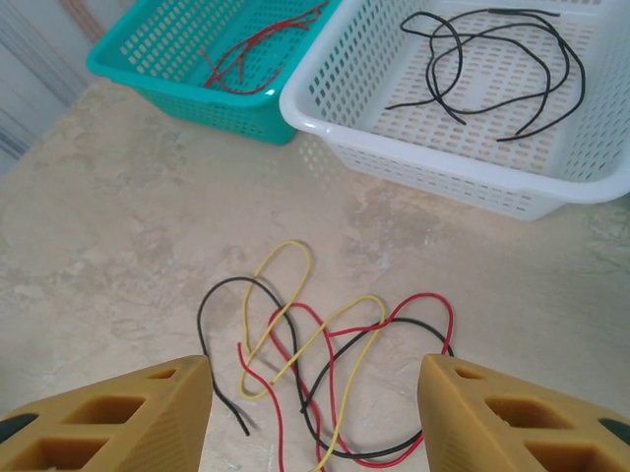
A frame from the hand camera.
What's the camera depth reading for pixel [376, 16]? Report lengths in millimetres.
Looks like 405 mm.
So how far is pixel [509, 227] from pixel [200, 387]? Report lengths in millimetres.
~324 mm
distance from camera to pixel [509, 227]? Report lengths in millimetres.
Maybe 340 mm.
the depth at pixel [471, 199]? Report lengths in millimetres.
336 mm from the camera.
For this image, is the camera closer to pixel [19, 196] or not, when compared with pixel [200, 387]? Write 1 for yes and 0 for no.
0
